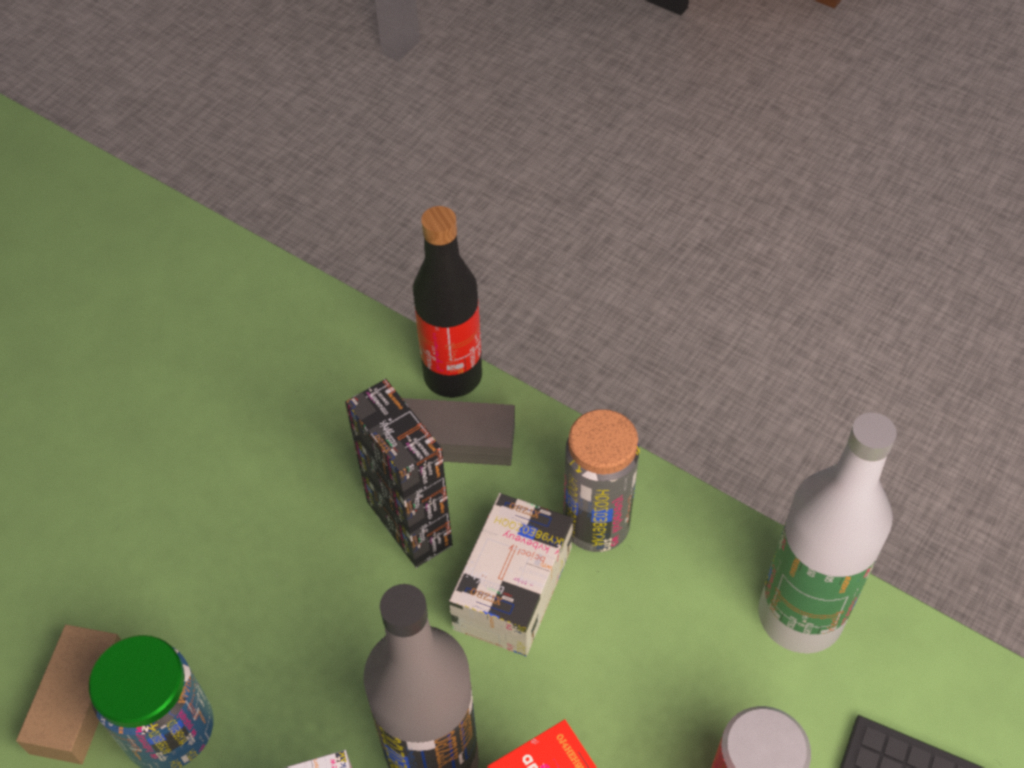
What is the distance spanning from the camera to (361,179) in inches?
99.22

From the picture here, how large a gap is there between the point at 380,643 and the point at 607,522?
0.954 ft

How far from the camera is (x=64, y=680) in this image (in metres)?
1.082

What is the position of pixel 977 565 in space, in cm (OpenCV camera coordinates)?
(73.3, 28.6, 202.4)

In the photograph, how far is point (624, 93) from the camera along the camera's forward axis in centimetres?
264.8

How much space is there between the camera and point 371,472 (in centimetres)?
112.7

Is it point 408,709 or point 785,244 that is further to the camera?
point 785,244

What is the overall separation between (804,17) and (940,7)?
299 millimetres

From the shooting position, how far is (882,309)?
231.7 centimetres

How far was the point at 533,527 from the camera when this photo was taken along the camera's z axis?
1128 mm

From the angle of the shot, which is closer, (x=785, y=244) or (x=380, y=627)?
(x=380, y=627)

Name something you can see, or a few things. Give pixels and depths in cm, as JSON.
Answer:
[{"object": "box", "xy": [66, 698], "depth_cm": 107.3}, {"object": "bottle", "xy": [830, 543], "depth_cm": 96.7}]

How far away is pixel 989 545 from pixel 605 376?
0.684 meters

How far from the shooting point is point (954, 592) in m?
1.999

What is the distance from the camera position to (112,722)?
0.986m

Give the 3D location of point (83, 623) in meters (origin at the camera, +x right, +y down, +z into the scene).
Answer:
(-0.383, 0.214, 1.149)

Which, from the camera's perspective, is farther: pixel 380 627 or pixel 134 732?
pixel 380 627

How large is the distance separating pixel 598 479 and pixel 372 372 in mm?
327
